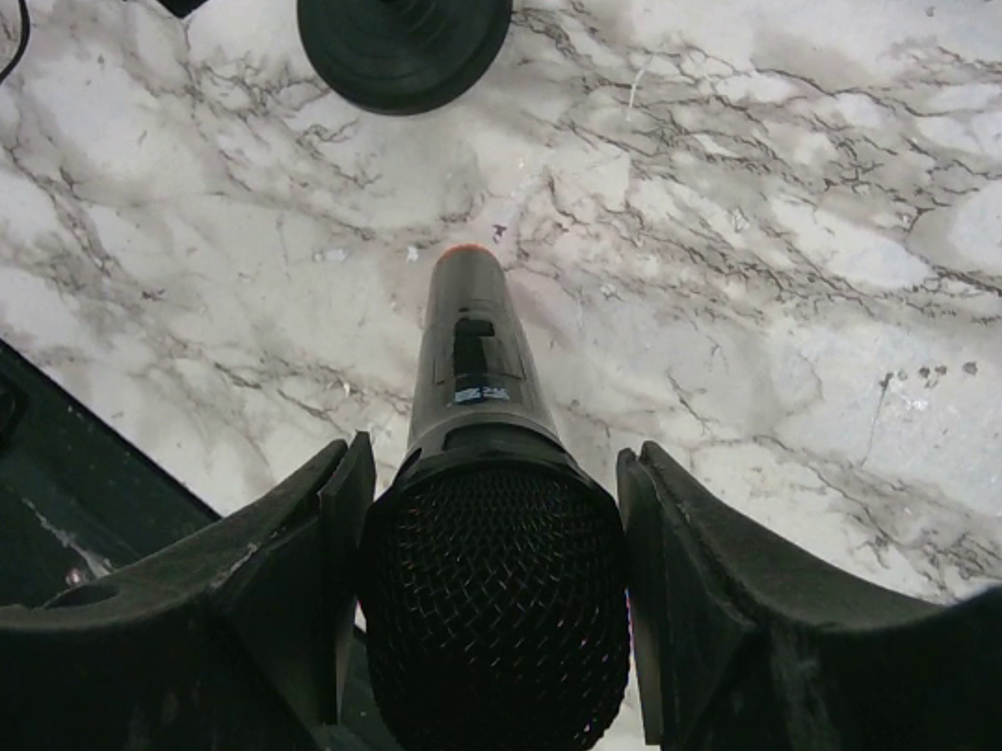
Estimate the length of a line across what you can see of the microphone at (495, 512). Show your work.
Actual size ~ 4.3 cm
Endpoints: (367, 518), (614, 507)
Size in pixels = sqrt((614 - 367)**2 + (518 - 507)**2) = 247 px
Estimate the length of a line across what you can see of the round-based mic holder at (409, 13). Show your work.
Actual size ~ 11.0 cm
Endpoints: (298, 13), (510, 13)
Size in pixels = 510 - 298 = 212 px
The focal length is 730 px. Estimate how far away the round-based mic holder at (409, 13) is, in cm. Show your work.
Distance from the camera = focal length * actual size / size in pixels = 730 * 11.0 / 212 = 37.9 cm
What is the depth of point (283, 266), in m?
0.386
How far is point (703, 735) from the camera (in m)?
0.086
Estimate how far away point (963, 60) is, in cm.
32.1
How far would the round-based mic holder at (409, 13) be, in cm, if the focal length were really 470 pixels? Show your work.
Distance from the camera = focal length * actual size / size in pixels = 470 * 11.0 / 212 = 24.4 cm
